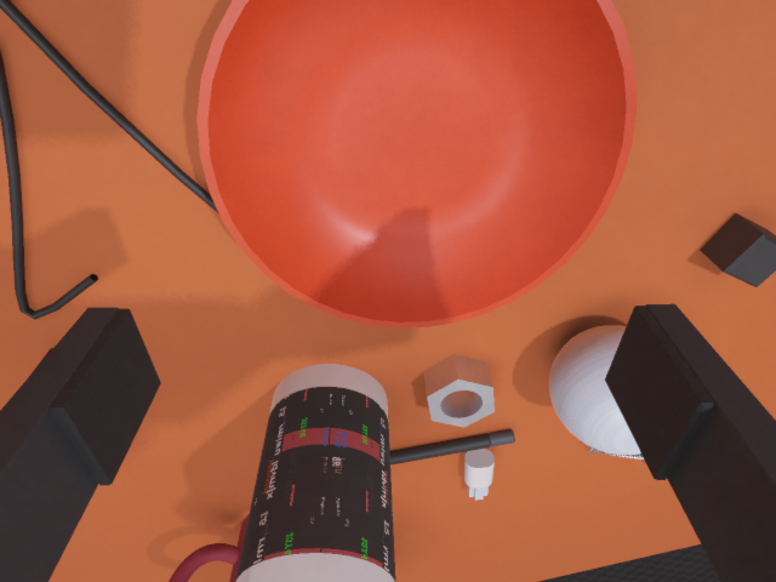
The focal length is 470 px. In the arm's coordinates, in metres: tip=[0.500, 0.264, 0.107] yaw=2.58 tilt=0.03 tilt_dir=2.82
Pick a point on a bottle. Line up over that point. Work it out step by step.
Bottle: pixel (323, 483)
Spot straight below the gripper: (376, 161)
Error right in the image: about -0.023 m
Error up in the image: about -0.106 m
Image right, in the arm's axes = (cos(yaw), sin(yaw)) = (cos(2.58), sin(2.58)) = (-0.846, 0.533)
Image up, in the arm's axes = (-sin(yaw), cos(yaw)) = (-0.533, -0.846)
Move = error right * image right + error up * image up = -0.023 * (-0.846, 0.533) + (-0.106) * (-0.533, -0.846) = (0.076, 0.077) m
Target = tip + move = (0.500, 0.264) + (0.076, 0.077) = (0.576, 0.341) m
Distance to move = sqrt(0.076^2 + 0.077^2) = 0.108 m
Lined up before the move (within 0.02 m)? 0.108 >= 0.02, so no
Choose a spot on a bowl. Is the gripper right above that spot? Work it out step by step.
Bowl: pixel (415, 147)
Spot straight below the gripper: (376, 161)
Error right in the image: about 0.014 m
Error up in the image: about 0.005 m
Image right, in the arm's axes = (cos(yaw), sin(yaw)) = (cos(2.58), sin(2.58)) = (-0.846, 0.533)
Image up, in the arm's axes = (-sin(yaw), cos(yaw)) = (-0.533, -0.846)
Move = error right * image right + error up * image up = 0.014 * (-0.846, 0.533) + 0.005 * (-0.533, -0.846) = (-0.015, 0.003) m
Target = tip + move = (0.500, 0.264) + (-0.015, 0.003) = (0.485, 0.267) m
Distance to move = sqrt((-0.015)^2 + 0.003^2) = 0.015 m
Lined up (within 0.02 m)? 0.015 < 0.02, so yes
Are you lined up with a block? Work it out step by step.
Block: pixel (743, 250)
Spot straight below the gripper: (376, 161)
Error right in the image: about 0.142 m
Error up in the image: about -0.032 m
Image right, in the arm's axes = (cos(yaw), sin(yaw)) = (cos(2.58), sin(2.58)) = (-0.846, 0.533)
Image up, in the arm's axes = (-sin(yaw), cos(yaw)) = (-0.533, -0.846)
Move = error right * image right + error up * image up = 0.142 * (-0.846, 0.533) + (-0.032) * (-0.533, -0.846) = (-0.103, 0.103) m
Target = tip + move = (0.500, 0.264) + (-0.103, 0.103) = (0.397, 0.367) m
Distance to move = sqrt((-0.103)^2 + 0.103^2) = 0.146 m
Lined up (within 0.02 m)? 0.146 >= 0.02, so no
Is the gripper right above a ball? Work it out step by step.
Ball: pixel (589, 391)
Spot straight below the gripper: (376, 161)
Error right in the image: about 0.085 m
Error up in the image: about -0.083 m
Image right, in the arm's axes = (cos(yaw), sin(yaw)) = (cos(2.58), sin(2.58)) = (-0.846, 0.533)
Image up, in the arm's axes = (-sin(yaw), cos(yaw)) = (-0.533, -0.846)
Move = error right * image right + error up * image up = 0.085 * (-0.846, 0.533) + (-0.083) * (-0.533, -0.846) = (-0.028, 0.116) m
Target = tip + move = (0.500, 0.264) + (-0.028, 0.116) = (0.472, 0.380) m
Distance to move = sqrt((-0.028)^2 + 0.116^2) = 0.119 m
Lined up (within 0.02 m)? 0.119 >= 0.02, so no
